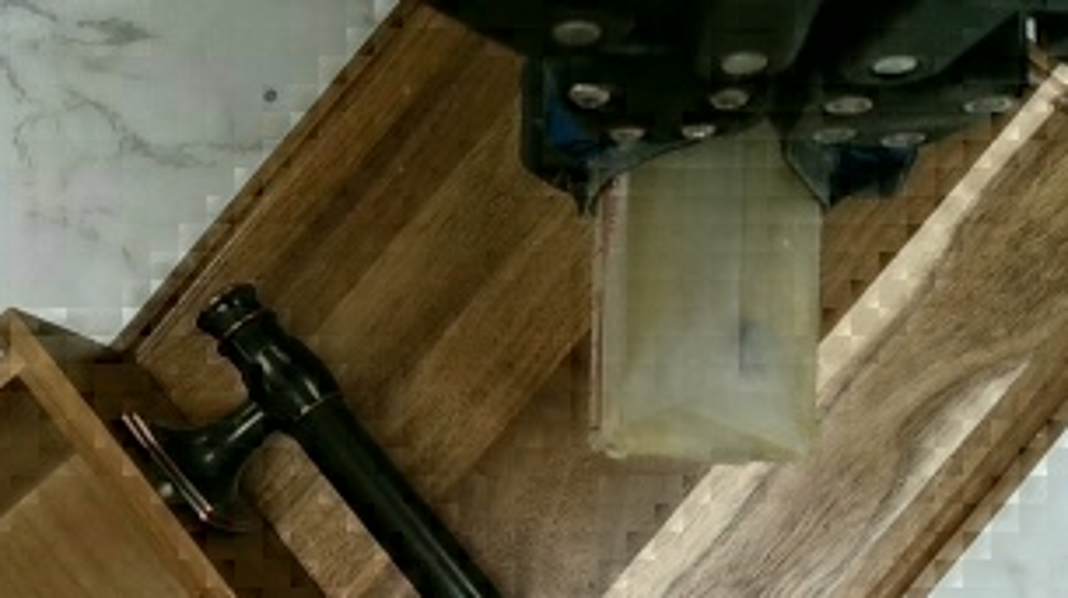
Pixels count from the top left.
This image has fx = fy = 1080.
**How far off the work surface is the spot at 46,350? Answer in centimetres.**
Roughly 10.9 cm.

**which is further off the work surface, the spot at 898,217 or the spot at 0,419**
The spot at 0,419.

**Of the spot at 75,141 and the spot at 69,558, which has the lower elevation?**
The spot at 75,141.

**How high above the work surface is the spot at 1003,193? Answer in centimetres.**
Roughly 1.7 cm.

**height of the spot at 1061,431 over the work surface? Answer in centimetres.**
Roughly 1.7 cm.

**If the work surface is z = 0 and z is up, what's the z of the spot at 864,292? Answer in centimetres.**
Roughly 1.6 cm.

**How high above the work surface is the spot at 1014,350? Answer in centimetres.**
Roughly 1.8 cm.

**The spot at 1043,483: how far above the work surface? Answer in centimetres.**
Roughly 0.0 cm.

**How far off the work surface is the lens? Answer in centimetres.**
Roughly 44.4 cm.

